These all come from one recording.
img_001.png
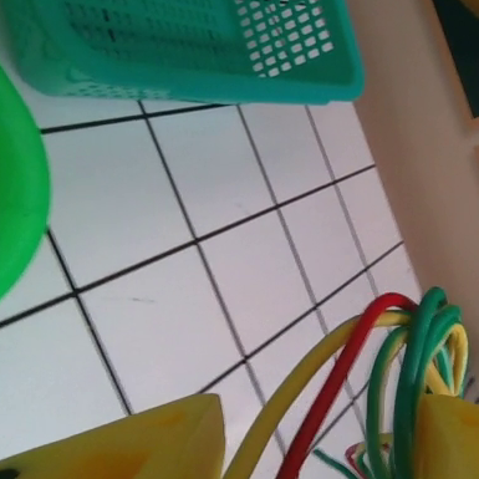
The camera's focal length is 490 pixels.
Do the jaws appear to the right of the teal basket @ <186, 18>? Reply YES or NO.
YES
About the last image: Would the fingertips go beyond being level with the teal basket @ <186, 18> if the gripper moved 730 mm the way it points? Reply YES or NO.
YES
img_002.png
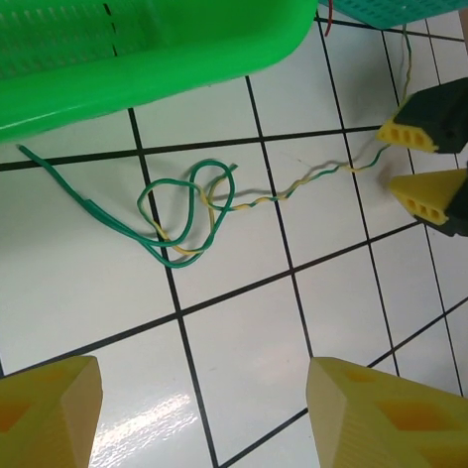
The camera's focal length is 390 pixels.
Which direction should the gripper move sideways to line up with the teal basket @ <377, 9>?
right
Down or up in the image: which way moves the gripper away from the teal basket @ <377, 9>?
down
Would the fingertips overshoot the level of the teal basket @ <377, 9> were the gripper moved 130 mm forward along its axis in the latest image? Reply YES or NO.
NO
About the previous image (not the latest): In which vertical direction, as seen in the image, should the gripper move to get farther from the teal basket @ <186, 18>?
down
